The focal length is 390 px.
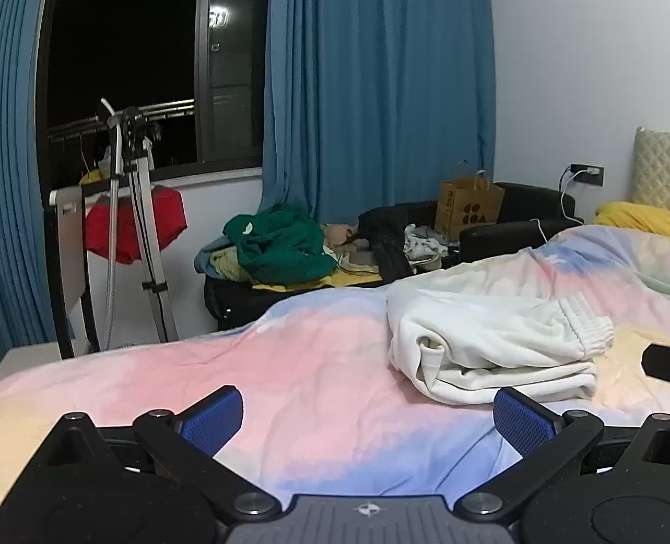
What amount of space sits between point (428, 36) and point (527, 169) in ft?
3.17

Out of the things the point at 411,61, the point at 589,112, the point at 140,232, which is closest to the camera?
the point at 140,232

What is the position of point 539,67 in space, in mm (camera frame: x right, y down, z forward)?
(1105, -1174, 1761)

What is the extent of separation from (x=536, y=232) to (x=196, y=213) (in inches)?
63.29

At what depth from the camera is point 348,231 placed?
6.406 feet

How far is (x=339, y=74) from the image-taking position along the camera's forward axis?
1844 millimetres

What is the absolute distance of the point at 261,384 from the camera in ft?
1.93

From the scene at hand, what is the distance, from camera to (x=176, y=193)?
1.49m

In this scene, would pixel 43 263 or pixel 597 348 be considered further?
pixel 43 263

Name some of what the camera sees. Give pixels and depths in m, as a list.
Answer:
- chair (71, 267): 0.991 m
- pastel bed cover (313, 386): 0.574 m
- tripod (149, 233): 1.236 m
- brown paper bag (467, 202): 1.992 m
- black sofa (511, 226): 1.528 m
- folded white garment (491, 345): 0.499 m

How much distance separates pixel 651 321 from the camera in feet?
2.15

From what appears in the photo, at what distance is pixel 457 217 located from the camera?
201.8cm

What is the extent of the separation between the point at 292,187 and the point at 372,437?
161.7 centimetres

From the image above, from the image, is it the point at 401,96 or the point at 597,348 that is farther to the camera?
the point at 401,96

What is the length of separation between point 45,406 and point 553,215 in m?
2.08

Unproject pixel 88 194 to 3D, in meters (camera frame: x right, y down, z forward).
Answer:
(-1.270, -0.409, 1.695)

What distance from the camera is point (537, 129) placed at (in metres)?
1.89

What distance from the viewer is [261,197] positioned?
1958mm
